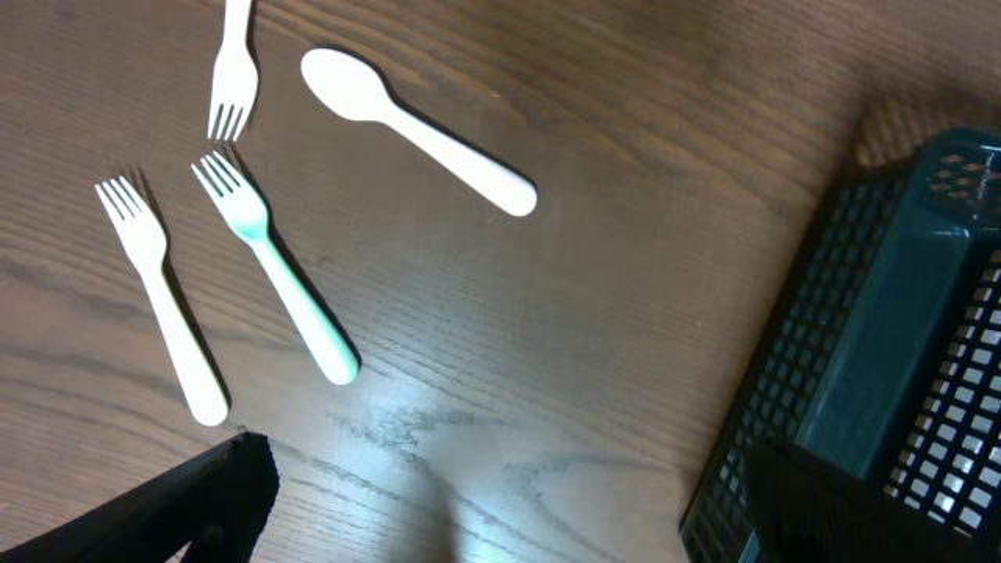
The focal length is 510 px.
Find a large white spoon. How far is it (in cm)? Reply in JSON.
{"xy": [346, 85], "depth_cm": 30.5}
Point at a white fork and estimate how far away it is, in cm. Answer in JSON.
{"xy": [133, 219], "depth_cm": 31.2}
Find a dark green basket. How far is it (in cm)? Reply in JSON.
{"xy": [870, 385], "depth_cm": 32.6}
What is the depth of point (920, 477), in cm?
30.4
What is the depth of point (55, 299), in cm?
31.9
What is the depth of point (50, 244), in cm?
31.6
